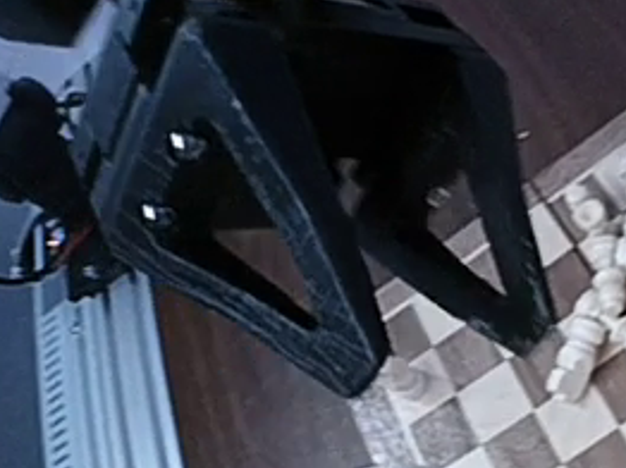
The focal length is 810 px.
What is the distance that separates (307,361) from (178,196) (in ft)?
0.16

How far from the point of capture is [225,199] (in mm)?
185

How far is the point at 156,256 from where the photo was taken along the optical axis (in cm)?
18.7

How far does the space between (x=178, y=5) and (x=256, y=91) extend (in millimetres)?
41

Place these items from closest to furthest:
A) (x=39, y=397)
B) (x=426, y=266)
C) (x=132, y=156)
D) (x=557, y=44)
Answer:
1. (x=132, y=156)
2. (x=426, y=266)
3. (x=557, y=44)
4. (x=39, y=397)

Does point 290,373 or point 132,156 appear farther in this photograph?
point 290,373

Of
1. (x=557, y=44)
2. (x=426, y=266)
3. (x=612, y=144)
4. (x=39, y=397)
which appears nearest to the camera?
(x=426, y=266)

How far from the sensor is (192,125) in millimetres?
170

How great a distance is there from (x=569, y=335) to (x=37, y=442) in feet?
1.40

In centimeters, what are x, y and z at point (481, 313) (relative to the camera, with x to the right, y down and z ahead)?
(4.3, 2.1, 20.5)

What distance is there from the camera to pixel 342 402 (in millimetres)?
455

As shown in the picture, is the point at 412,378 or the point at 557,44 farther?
the point at 557,44

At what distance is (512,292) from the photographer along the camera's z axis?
192 mm

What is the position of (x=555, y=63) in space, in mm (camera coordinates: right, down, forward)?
(149, -105, 477)

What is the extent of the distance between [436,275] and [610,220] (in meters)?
0.19

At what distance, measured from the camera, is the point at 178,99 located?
0.554ft

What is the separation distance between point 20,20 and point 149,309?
33.9 cm

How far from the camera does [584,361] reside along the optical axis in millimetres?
342

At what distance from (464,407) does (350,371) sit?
24.4 cm

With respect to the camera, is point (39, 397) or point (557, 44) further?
point (39, 397)

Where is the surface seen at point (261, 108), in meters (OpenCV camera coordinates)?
(-0.010, -0.025, 0.159)

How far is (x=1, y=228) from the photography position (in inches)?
31.01

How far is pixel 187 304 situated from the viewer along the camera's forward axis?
1.866ft
